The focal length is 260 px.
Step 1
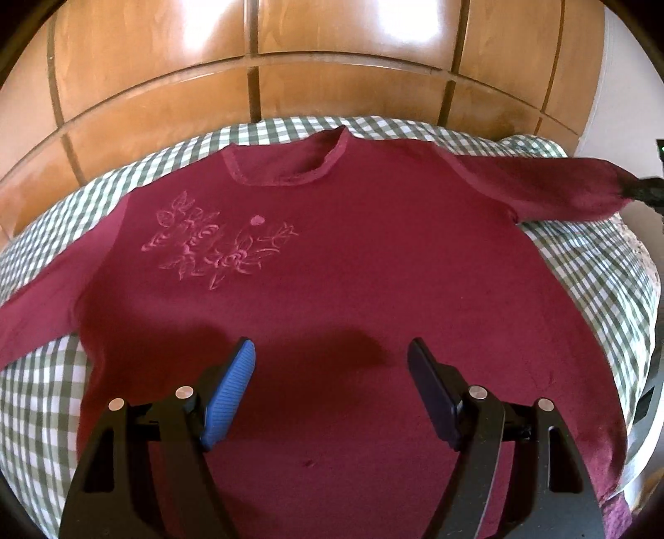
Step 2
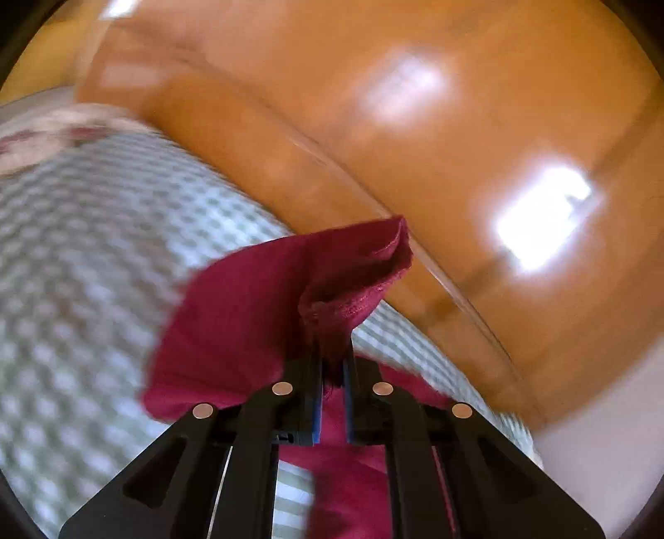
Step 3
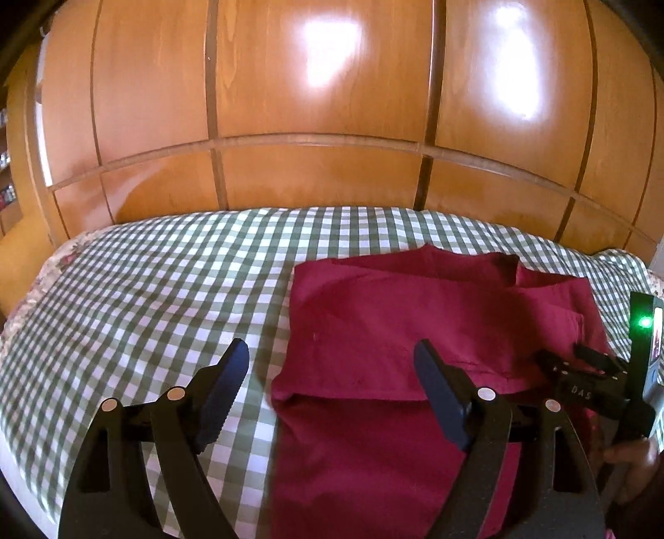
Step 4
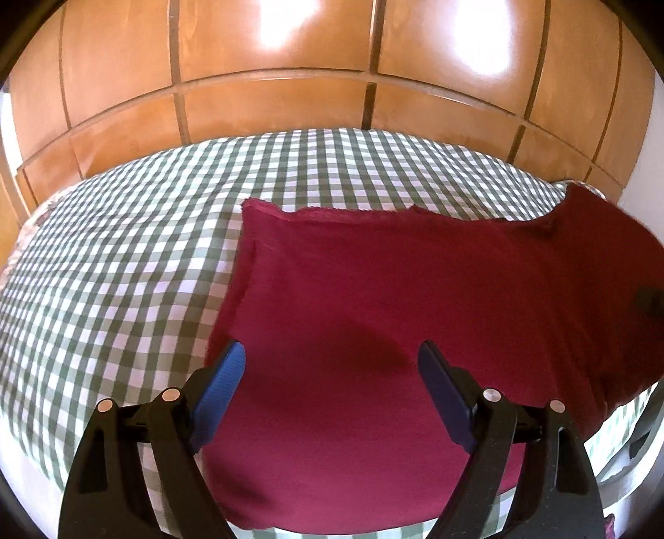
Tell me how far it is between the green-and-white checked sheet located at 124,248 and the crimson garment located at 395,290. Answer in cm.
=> 30.1 cm.
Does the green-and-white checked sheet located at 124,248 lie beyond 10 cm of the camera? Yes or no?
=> Yes.
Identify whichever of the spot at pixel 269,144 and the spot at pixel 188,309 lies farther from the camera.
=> The spot at pixel 269,144.
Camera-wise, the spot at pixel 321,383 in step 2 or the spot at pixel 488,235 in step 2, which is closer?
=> The spot at pixel 321,383 in step 2.
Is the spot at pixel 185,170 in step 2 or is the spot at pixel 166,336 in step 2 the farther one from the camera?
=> The spot at pixel 185,170 in step 2.
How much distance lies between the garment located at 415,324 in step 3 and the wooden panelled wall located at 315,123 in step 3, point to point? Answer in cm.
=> 35.9 cm.
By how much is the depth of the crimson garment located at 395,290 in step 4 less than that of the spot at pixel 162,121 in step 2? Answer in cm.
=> 19.9 cm.
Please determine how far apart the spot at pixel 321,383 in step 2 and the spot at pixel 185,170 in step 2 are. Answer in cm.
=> 38.4 cm.
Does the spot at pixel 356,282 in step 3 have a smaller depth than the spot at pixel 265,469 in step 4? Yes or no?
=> No.
